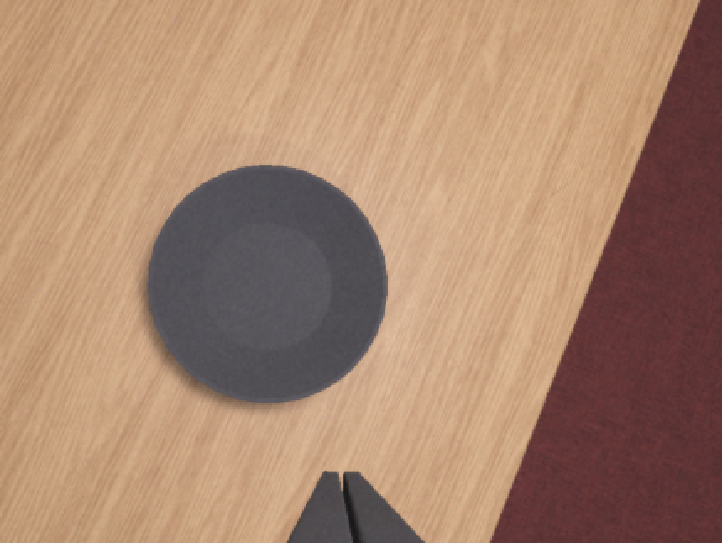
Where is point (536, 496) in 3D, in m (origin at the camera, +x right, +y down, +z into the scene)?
(0.349, 0.453, 1.368)

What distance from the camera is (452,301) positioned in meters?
0.471

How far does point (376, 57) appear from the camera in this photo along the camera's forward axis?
0.485 m

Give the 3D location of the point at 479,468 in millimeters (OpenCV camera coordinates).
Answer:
(79, 133, 458)

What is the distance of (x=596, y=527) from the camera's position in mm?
1385

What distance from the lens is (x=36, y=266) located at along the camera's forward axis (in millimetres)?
418

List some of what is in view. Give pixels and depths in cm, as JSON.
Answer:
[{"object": "plate", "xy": [267, 284], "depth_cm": 44.2}]

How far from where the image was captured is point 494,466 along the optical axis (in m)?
0.460

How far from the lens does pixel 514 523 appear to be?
1.352 metres

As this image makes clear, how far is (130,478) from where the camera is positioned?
41.1cm

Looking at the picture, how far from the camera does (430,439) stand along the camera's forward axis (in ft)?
1.489
